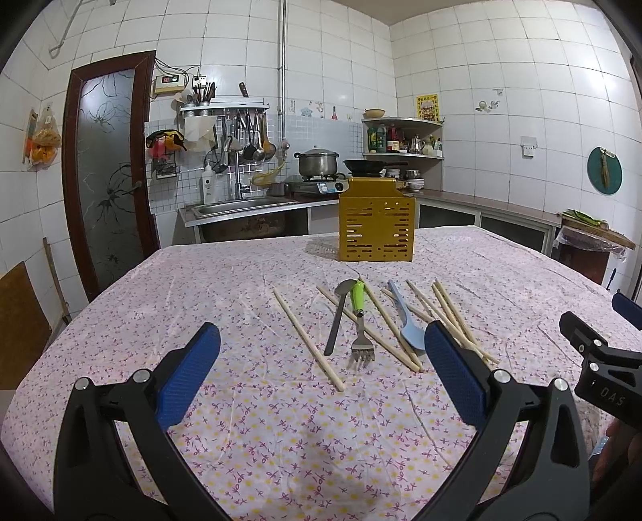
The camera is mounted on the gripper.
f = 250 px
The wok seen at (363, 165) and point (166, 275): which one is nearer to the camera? point (166, 275)
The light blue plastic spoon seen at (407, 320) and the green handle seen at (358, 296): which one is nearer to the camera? the light blue plastic spoon
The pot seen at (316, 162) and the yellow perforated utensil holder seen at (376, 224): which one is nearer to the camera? the yellow perforated utensil holder
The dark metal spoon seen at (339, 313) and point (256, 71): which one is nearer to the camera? the dark metal spoon seen at (339, 313)
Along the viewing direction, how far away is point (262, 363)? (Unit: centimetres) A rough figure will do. about 23 cm
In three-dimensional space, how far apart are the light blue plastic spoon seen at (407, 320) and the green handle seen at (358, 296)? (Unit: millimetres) about 83 mm
